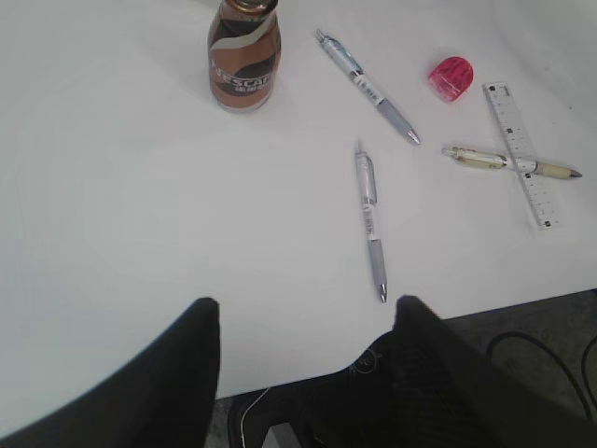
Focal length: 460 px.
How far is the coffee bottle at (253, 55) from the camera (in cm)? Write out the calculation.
Real size: about 5.3 cm
Endpoints: (209, 55), (279, 55)
Apparent size = 279 - 209 = 70 px
Depth = focal length * real size / apparent size = 460 * 5.3 / 70 = 34.8 cm
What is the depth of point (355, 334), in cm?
39.9
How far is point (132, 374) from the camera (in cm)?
8.2
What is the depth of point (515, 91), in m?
0.484
